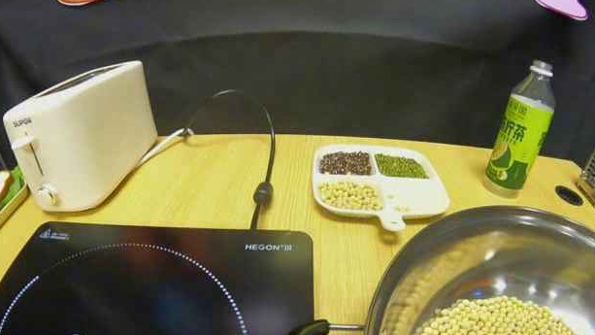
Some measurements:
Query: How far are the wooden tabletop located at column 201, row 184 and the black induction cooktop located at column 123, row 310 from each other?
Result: About 8.8 inches.
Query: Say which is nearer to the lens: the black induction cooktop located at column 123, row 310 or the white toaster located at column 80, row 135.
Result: The black induction cooktop.
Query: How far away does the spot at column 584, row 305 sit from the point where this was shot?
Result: About 5.8 inches.
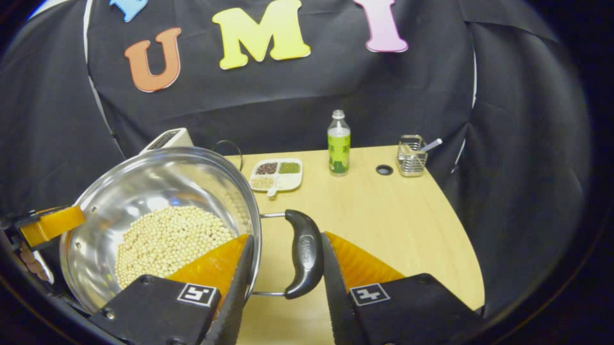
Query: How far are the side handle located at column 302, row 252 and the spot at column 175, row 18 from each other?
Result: About 37.1 inches.
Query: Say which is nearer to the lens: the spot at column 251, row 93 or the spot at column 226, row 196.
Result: The spot at column 226, row 196.
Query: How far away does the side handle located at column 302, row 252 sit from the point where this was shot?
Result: About 4.5 inches.
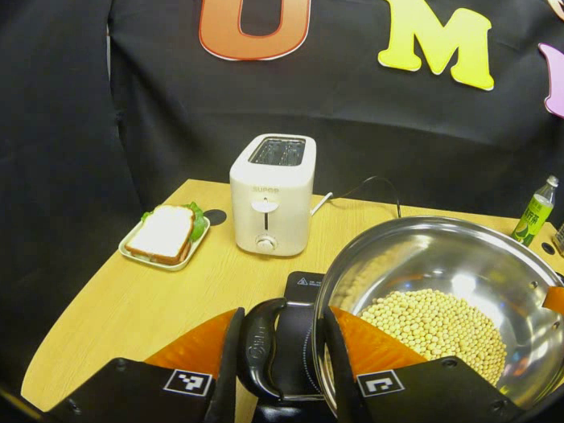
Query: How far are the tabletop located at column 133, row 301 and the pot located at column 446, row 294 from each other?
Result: About 15.8 inches.
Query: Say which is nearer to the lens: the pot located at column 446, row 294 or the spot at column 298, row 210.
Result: The pot located at column 446, row 294.
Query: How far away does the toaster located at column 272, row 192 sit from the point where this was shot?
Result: About 13.2 inches.
